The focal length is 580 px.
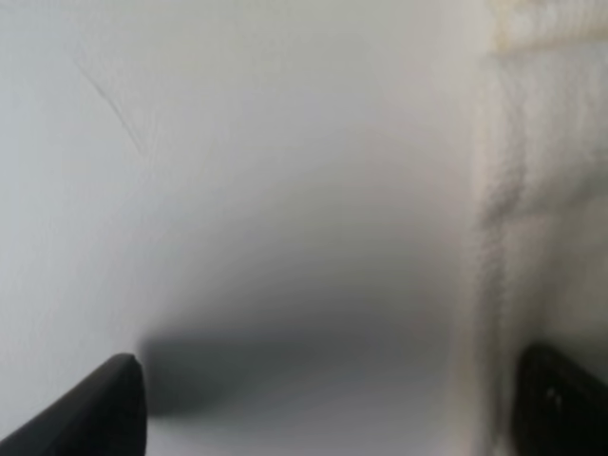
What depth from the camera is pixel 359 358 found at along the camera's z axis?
12.2 centimetres

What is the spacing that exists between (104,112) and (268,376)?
0.207 ft

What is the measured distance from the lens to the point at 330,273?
11.7cm

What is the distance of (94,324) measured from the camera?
0.122 m

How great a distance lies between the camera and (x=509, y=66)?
0.105 metres

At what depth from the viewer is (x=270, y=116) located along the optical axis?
109 mm

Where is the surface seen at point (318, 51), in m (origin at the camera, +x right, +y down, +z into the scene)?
(0.003, -0.032, 0.106)

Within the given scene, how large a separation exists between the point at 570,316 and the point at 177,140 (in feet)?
0.279

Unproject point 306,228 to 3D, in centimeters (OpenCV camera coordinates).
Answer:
(0.1, 0.1, 11.5)

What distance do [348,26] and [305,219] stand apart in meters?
0.037

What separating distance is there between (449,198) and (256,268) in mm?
41

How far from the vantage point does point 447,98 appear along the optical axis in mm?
107

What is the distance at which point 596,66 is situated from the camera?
0.339ft

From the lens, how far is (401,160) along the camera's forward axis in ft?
0.362

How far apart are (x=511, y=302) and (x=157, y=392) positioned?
7.7 centimetres

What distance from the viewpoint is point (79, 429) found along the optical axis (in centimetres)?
8.3

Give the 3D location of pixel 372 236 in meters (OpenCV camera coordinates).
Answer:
(0.014, 0.002, 0.115)
